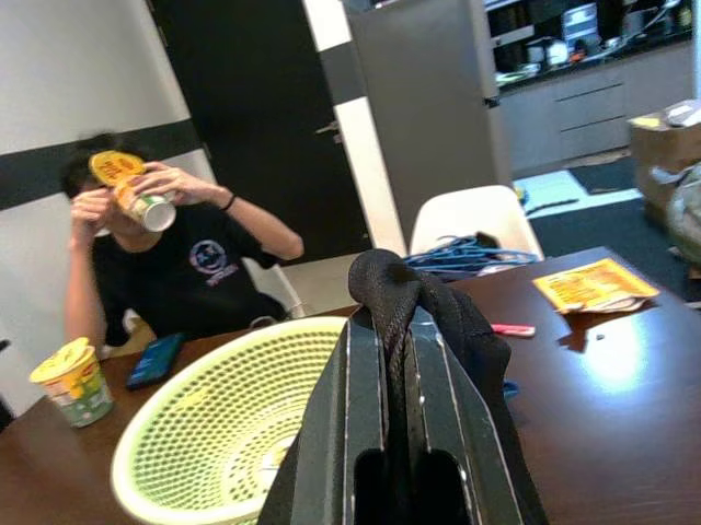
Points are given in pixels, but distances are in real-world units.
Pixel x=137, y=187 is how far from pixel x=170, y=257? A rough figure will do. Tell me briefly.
My estimate is 0.22 m.
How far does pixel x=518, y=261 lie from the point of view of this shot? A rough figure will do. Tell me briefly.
Depth: 0.92 m.
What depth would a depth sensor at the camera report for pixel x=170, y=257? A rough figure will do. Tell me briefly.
Roughly 0.97 m from the viewpoint.
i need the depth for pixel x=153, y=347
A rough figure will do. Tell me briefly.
The camera is 0.84 m from pixel x=153, y=347.
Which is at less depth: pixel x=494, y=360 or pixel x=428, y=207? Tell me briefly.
Going with pixel x=494, y=360.
